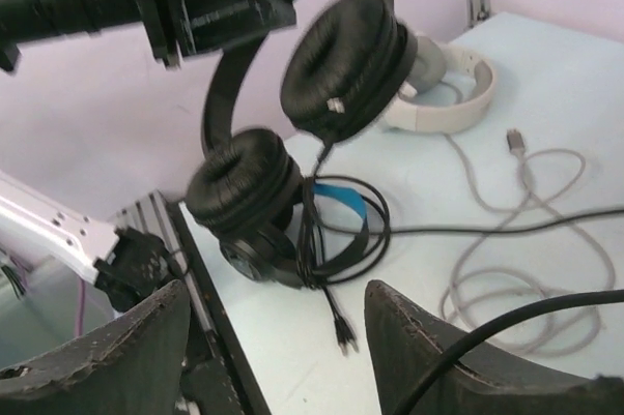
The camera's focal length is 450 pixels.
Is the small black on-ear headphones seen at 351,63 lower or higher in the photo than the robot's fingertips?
Higher.
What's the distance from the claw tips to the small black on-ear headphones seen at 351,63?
Approx. 3.9 inches.
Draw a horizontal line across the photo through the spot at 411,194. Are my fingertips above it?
No.
